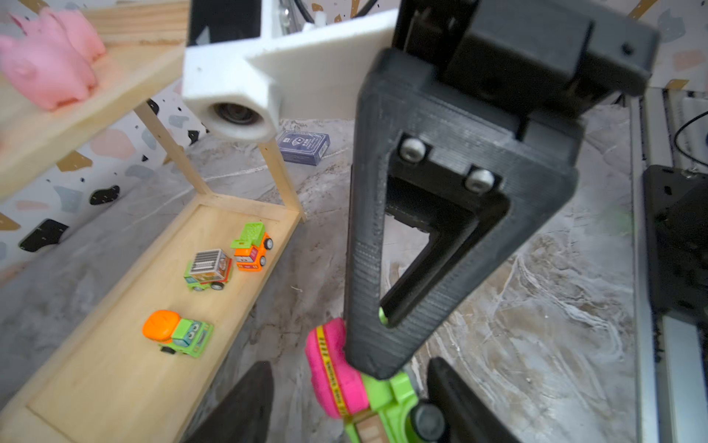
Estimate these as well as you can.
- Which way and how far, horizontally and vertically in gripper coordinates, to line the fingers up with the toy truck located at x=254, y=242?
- 106 mm to the left and 49 mm down.
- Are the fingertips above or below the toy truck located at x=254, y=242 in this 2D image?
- Below.
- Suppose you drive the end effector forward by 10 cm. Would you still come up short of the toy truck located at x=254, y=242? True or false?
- True.
